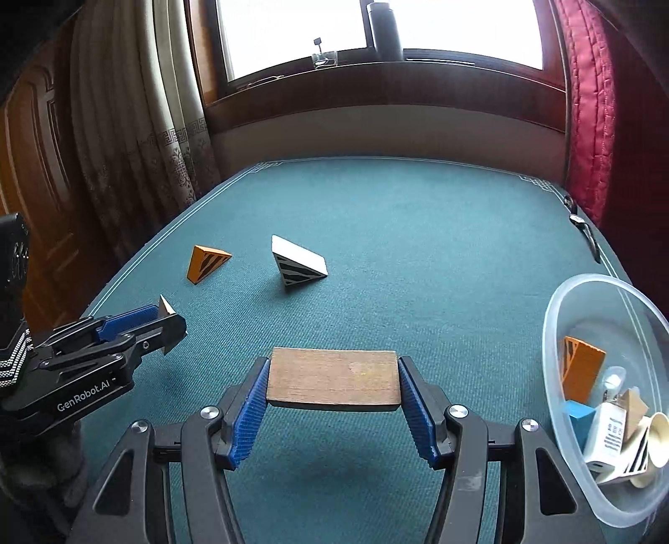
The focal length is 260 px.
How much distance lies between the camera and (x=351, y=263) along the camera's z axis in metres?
0.258

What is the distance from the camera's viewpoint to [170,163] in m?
0.630

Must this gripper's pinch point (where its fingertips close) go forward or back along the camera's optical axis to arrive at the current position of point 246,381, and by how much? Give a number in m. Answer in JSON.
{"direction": "back", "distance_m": 0.033}

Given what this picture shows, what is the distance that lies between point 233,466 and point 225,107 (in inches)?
34.92

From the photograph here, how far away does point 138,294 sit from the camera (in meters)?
0.277

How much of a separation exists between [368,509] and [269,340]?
0.145 m

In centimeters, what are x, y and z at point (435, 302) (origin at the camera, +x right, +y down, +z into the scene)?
(8.4, 0.7, 20.7)

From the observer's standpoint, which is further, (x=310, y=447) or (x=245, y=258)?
(x=245, y=258)

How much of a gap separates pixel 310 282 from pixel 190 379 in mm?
142

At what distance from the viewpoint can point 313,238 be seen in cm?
30.0

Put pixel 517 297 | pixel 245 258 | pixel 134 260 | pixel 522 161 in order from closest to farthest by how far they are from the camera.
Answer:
pixel 517 297 < pixel 245 258 < pixel 134 260 < pixel 522 161

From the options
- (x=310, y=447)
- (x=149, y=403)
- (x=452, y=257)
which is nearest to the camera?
(x=310, y=447)

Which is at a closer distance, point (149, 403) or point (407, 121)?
point (149, 403)

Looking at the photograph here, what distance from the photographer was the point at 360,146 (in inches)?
22.50

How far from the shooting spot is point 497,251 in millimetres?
242

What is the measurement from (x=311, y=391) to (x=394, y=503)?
0.285ft

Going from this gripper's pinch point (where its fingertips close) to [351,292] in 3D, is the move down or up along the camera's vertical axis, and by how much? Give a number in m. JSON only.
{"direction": "up", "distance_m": 0.038}

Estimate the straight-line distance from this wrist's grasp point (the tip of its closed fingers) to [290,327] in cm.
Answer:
8.9

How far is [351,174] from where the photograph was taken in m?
0.443

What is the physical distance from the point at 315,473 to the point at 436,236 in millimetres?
260

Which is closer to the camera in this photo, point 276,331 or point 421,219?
point 276,331

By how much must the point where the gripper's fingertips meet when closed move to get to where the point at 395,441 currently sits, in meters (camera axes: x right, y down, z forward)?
(0.034, 0.052, 0.005)

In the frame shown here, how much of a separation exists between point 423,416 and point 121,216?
1167 mm

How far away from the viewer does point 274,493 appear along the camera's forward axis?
117 mm

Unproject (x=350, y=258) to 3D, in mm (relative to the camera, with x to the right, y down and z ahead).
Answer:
(15, -37, 263)

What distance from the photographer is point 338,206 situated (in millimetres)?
354

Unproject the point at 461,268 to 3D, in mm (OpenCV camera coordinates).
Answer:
(123, -25, 231)
